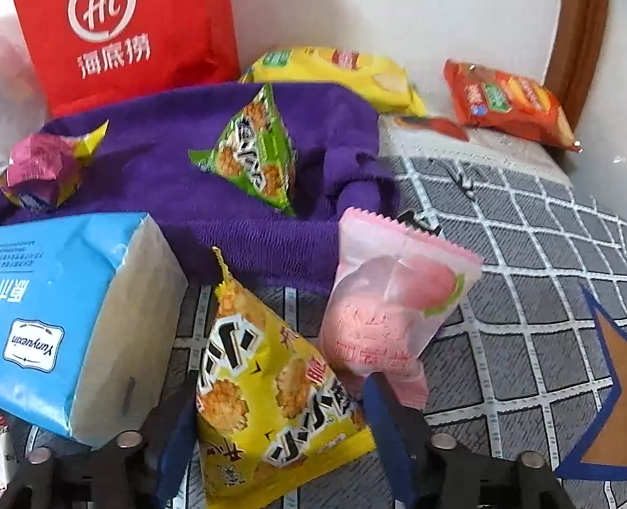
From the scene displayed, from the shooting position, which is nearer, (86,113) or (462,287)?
(462,287)

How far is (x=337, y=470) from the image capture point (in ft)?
0.323

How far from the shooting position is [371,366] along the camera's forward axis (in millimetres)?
110

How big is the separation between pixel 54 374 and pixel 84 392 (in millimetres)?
11

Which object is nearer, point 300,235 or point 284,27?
point 300,235

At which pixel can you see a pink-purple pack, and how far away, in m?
[41,171], 0.149 m

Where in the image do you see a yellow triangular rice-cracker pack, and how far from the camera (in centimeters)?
(270,395), 7.7 centimeters

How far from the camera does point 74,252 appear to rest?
91 mm

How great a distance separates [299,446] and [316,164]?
17.6 cm

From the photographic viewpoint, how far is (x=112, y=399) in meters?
0.079

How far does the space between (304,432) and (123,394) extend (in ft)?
0.203

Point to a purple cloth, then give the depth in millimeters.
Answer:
(176,171), 218 millimeters

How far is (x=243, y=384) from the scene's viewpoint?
76 millimetres

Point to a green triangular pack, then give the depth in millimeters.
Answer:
(254,155), 170 millimeters

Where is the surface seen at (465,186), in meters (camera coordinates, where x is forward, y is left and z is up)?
(0.213, -0.111, 0.052)

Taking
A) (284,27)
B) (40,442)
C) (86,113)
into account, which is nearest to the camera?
(40,442)

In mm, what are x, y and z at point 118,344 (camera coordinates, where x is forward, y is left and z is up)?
(87, 63, -28)

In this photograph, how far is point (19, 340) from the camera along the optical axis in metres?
0.068

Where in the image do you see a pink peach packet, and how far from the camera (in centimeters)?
[390,306], 11.4 centimeters

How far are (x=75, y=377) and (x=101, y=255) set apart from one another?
0.043 metres

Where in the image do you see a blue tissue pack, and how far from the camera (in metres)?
[36,317], 0.074 metres

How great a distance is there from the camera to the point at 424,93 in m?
0.379

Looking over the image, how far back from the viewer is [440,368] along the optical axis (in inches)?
4.94
